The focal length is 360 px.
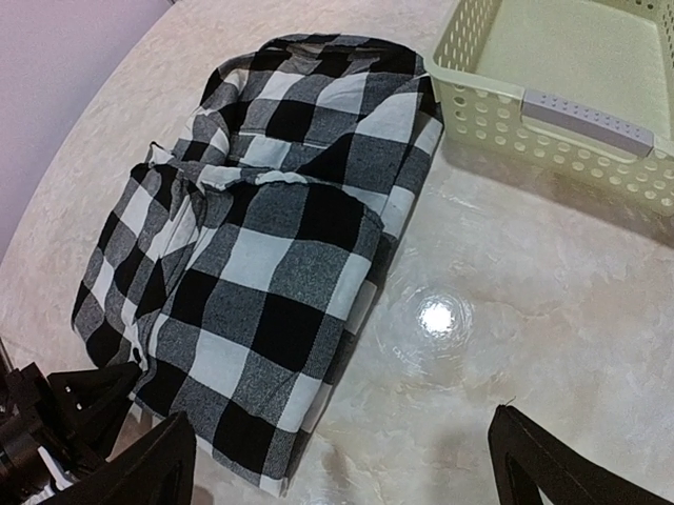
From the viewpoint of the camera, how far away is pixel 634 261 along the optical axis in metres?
0.190

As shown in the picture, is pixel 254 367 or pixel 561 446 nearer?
pixel 561 446

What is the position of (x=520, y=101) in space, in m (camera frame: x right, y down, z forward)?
(0.100, -0.082, 0.168)

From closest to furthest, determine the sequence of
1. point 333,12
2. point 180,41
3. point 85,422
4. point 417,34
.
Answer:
point 85,422
point 417,34
point 333,12
point 180,41

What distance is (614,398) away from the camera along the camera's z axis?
6.56 inches

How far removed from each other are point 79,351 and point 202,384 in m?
0.213

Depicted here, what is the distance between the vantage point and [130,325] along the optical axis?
0.810 ft

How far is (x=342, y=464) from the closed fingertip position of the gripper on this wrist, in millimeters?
140

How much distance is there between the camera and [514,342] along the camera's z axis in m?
0.201

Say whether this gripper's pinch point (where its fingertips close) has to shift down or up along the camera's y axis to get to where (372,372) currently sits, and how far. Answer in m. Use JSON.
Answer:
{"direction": "down", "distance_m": 0.026}

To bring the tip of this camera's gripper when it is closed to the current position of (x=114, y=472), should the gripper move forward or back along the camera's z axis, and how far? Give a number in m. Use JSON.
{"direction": "back", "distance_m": 0.036}

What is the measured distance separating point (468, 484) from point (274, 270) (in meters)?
0.182

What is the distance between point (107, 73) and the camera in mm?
553

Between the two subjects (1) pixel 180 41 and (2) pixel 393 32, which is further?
(1) pixel 180 41

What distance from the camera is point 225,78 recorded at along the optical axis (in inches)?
13.27

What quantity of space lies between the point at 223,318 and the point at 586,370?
234 mm

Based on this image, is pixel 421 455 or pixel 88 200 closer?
pixel 421 455

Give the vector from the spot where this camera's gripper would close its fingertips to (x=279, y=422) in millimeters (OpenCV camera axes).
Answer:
(-36, 49, 103)

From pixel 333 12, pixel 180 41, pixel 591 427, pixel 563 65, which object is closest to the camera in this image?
pixel 591 427

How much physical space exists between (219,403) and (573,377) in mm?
225

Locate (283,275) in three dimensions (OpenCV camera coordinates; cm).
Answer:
(-3.3, 1.5, 21.8)

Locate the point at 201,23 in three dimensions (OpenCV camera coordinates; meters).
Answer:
(-0.225, -0.373, 0.478)

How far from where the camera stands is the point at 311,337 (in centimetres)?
20.3

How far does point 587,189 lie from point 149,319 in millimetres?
340

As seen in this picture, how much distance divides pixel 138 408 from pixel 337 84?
0.339 m

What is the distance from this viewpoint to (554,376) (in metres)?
0.186

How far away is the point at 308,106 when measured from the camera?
0.975 feet
